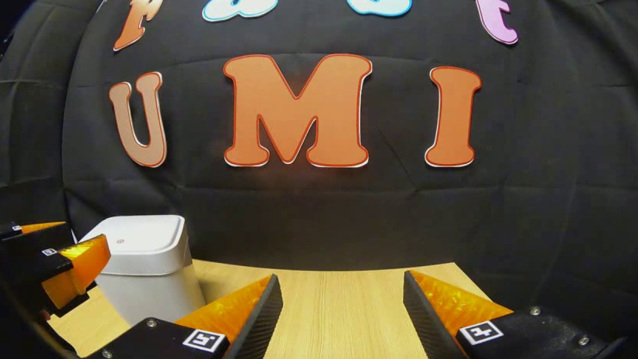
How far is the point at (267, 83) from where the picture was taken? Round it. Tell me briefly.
57 centimeters.

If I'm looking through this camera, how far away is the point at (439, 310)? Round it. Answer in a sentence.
It's 9 centimeters away.

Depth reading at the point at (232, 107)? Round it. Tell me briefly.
Maybe 58 centimeters.

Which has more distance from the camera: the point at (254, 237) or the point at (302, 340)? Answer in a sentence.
The point at (254, 237) is further.

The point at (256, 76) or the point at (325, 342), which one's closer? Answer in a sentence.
That would be the point at (325, 342).

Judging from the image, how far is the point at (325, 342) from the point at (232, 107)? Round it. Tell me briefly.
~67 centimeters

